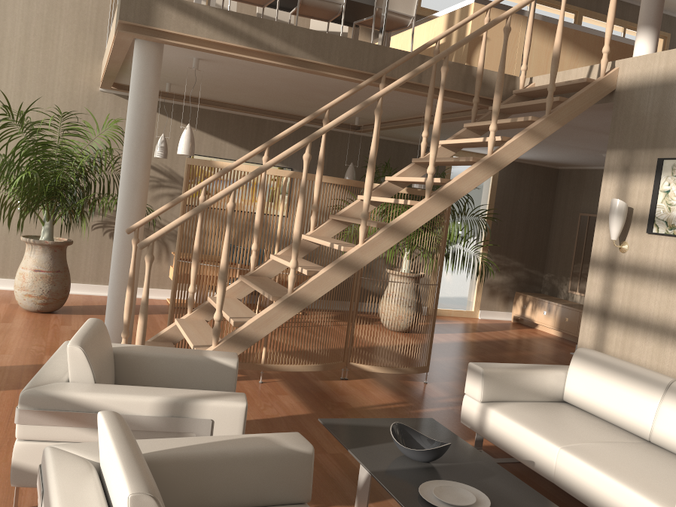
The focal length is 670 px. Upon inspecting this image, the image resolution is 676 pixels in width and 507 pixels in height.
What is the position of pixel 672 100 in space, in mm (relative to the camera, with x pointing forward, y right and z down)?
(4237, 2136, -975)

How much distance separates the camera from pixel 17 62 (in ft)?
24.1

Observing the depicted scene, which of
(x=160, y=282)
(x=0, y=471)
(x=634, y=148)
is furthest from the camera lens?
(x=160, y=282)

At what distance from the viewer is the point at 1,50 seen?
726 centimetres

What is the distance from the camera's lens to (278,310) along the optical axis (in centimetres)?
398

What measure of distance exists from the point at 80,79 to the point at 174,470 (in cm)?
650

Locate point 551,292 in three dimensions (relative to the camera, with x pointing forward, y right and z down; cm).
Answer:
(1009, 323, 59)

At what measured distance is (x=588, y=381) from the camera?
4.05 m

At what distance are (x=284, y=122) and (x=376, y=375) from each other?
13.0ft

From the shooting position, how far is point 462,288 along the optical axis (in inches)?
386

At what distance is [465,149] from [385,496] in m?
6.66

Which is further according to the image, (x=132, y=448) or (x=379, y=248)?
(x=379, y=248)

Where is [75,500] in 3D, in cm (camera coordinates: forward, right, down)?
(180, -70, 66)

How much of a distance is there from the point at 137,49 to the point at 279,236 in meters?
1.67

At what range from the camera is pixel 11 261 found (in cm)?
755

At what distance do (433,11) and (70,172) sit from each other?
5308mm

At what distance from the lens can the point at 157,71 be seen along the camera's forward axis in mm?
4725

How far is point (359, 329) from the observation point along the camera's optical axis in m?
7.85

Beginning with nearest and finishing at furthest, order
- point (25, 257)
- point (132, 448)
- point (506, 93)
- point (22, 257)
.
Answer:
point (132, 448) → point (506, 93) → point (25, 257) → point (22, 257)

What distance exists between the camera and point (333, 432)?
133 inches

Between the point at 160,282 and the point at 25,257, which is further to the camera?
the point at 160,282

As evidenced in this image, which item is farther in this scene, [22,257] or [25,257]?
[22,257]

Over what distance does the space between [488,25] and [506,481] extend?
9.18ft
